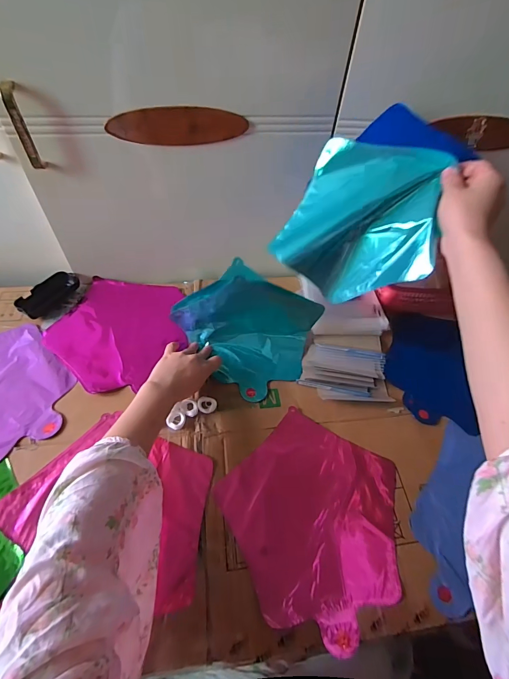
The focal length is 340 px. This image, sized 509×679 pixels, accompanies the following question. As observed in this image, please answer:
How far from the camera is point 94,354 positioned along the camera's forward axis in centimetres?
56.9

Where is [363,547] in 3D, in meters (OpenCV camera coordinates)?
(0.137, 0.261, 0.430)

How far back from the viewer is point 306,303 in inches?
21.15

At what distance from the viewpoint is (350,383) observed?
1.819 feet

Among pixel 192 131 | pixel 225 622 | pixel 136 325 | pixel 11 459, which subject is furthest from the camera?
pixel 136 325

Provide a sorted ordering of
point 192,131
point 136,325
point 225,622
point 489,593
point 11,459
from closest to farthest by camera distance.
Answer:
point 489,593
point 225,622
point 11,459
point 192,131
point 136,325

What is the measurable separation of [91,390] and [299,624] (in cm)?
40.9

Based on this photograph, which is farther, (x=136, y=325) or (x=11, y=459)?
(x=136, y=325)

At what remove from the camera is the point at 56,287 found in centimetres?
64.4

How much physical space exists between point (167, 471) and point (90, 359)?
0.232 metres

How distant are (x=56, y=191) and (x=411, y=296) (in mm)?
631

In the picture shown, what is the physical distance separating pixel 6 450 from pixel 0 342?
0.675ft

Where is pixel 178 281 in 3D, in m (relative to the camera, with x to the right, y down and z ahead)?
(-0.156, -0.119, 0.703)

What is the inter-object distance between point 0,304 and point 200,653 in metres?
0.640

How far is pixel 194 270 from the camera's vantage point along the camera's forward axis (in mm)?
708

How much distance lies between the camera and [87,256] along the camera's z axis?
647mm

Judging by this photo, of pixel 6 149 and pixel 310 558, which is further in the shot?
pixel 6 149

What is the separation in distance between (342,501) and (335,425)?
106 millimetres

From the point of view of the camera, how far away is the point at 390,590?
0.407 metres

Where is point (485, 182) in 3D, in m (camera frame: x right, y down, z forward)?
(0.244, -0.165, 0.361)

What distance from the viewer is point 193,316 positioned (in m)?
0.567

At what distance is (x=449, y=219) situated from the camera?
372mm

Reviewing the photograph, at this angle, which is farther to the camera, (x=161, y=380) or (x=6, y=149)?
(x=6, y=149)
